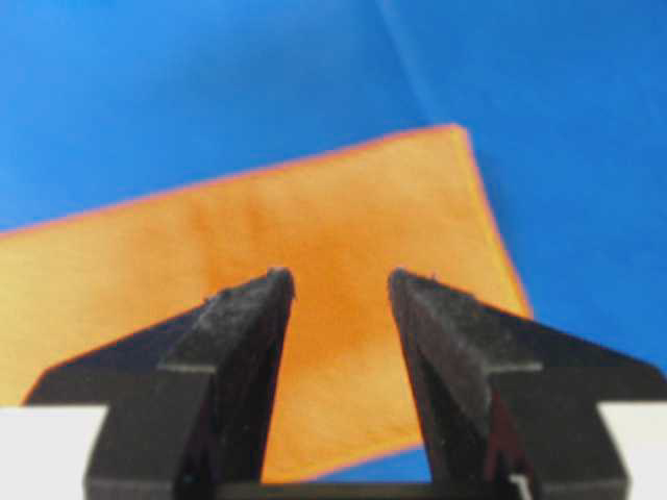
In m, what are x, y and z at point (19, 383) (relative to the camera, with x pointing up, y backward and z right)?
(-0.054, -0.293, -0.134)

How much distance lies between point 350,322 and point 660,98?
0.685 feet

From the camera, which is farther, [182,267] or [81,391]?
[182,267]

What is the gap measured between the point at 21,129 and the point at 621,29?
1.072 ft

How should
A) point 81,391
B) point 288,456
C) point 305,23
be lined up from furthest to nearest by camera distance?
point 305,23
point 288,456
point 81,391

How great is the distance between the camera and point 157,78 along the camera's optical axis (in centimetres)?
35.6

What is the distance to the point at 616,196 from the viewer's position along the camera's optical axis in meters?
0.34

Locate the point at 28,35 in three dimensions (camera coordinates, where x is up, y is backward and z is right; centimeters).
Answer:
(12.0, -36.2, -16.1)

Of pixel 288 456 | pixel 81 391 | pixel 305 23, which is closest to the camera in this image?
pixel 81 391

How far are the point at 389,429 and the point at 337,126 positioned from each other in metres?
0.15

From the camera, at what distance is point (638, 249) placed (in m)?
0.33

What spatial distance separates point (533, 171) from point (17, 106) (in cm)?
26.5

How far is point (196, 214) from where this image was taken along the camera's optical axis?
0.33 metres

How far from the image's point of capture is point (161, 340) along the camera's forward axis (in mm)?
102

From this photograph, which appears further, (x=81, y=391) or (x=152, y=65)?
(x=152, y=65)

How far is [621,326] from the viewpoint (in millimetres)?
313

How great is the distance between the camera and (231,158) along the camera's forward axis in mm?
340

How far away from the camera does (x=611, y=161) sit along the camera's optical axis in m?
0.34

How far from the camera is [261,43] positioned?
1.198ft

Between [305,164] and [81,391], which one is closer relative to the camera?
[81,391]

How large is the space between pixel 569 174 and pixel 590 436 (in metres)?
0.29

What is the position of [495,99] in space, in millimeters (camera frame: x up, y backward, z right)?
(85, -357, 88)

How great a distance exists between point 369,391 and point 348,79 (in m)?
0.17
